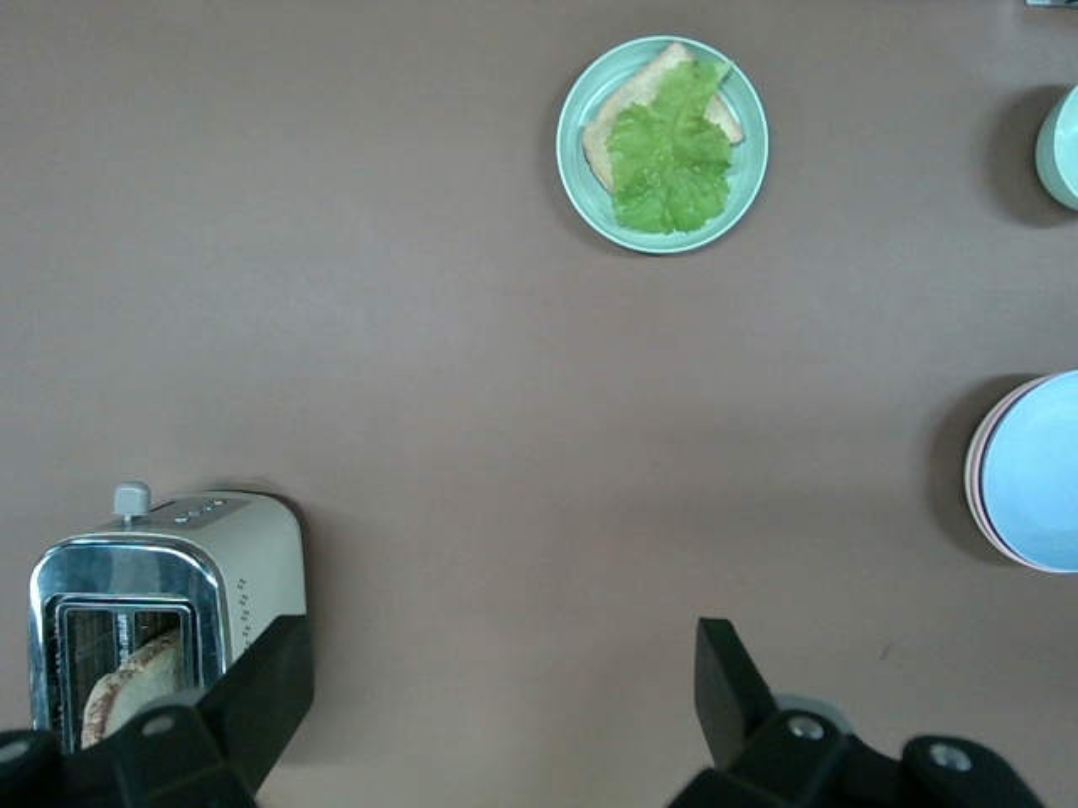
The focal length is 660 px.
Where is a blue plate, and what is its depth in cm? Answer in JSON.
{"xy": [1031, 455], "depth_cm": 63.8}
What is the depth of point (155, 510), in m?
0.561
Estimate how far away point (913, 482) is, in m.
0.659
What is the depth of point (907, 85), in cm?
62.2
